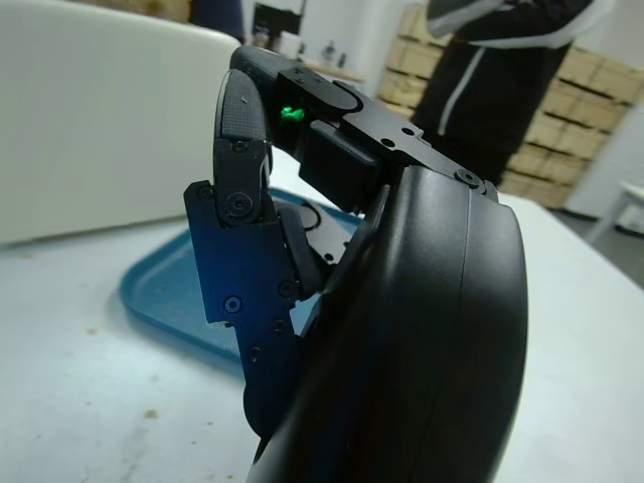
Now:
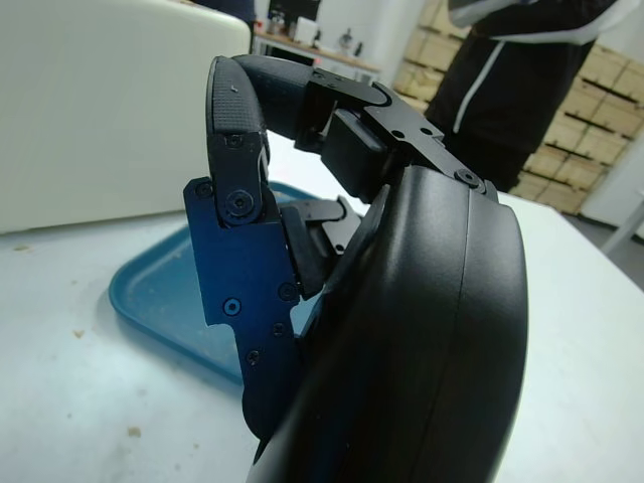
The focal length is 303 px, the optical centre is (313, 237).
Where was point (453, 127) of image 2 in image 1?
[438, 130]
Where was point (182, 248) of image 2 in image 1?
[185, 248]
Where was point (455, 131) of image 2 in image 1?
[440, 134]
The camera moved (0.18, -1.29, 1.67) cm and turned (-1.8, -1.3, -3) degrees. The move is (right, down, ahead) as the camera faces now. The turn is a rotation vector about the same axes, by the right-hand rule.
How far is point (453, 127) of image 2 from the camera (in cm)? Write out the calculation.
Same point in image 1: (438, 130)
Lens distortion: small
With the camera's turn undone = (438, 130) rotated by (1.8, 1.3, 3) degrees = (453, 125)
Shift in y = 125 - 127 = -2 px, too small to triangulate
Estimated depth ≈ 91.9 cm
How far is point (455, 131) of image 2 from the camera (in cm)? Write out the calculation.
Same point in image 1: (440, 134)
Lens distortion: small
With the camera's turn undone = (440, 134) rotated by (1.8, 1.3, 3) degrees = (455, 129)
Shift in y = 129 - 131 = -2 px, too small to triangulate
Estimated depth ≈ 91.3 cm
